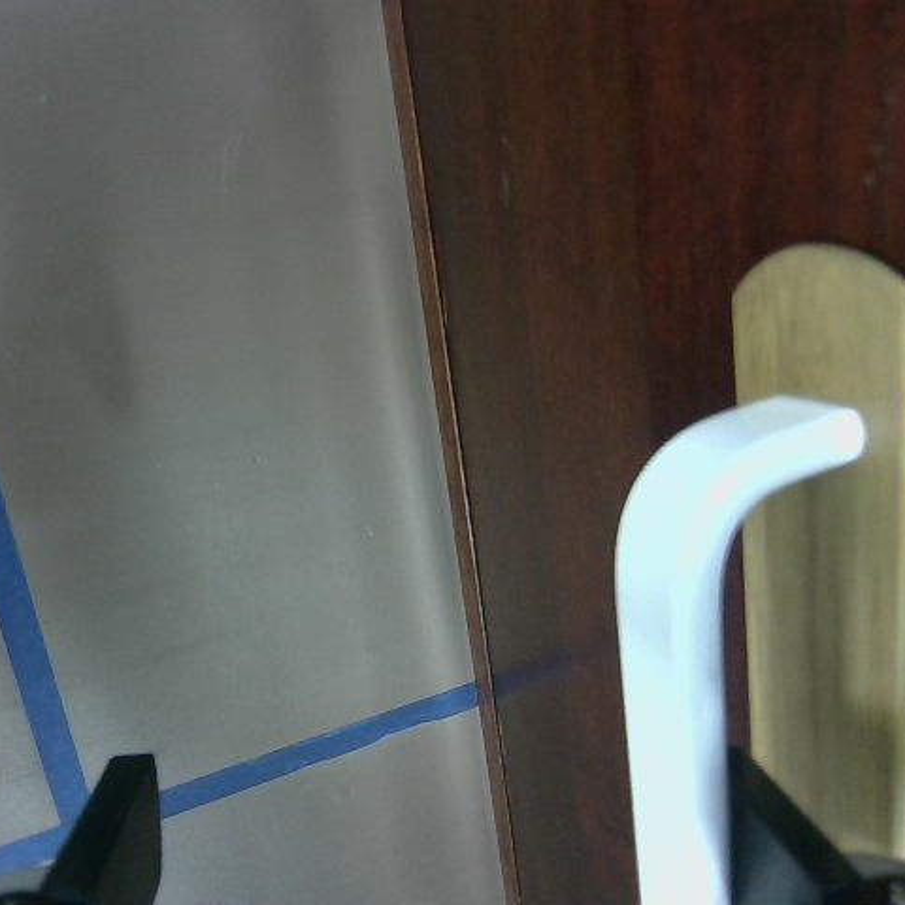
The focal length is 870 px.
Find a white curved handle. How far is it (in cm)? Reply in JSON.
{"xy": [719, 466], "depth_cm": 11.3}
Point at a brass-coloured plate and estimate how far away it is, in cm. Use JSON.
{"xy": [832, 329], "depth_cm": 11.8}
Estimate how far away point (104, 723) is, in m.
0.262
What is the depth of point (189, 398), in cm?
24.9
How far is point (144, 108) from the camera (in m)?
0.228
